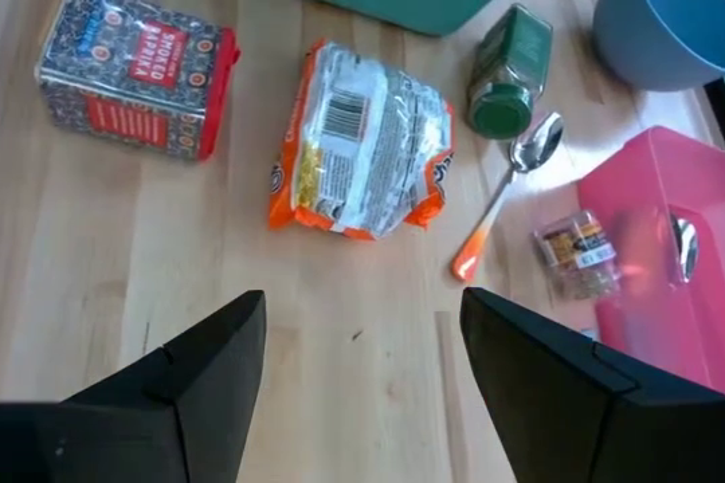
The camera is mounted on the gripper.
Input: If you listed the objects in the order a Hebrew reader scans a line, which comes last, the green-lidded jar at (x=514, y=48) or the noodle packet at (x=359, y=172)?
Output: the noodle packet
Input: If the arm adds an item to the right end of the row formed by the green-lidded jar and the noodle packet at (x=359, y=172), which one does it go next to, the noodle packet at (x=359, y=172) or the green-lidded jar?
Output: the green-lidded jar
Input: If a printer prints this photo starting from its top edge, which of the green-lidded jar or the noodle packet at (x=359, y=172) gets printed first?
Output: the green-lidded jar
